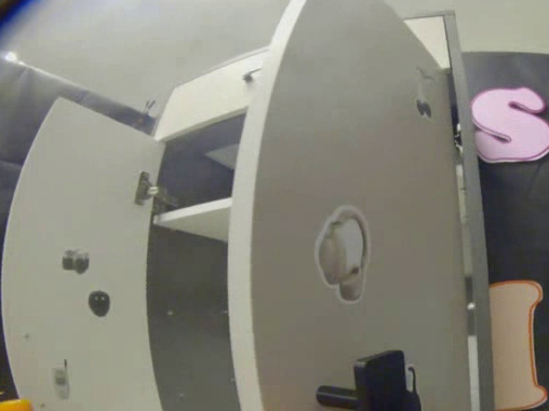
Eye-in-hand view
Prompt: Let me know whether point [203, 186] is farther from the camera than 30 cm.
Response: yes

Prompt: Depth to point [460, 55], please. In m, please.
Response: 0.388

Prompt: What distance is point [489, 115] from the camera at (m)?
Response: 0.657

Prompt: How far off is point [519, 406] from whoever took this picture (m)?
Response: 0.457

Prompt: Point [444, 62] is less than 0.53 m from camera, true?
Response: yes

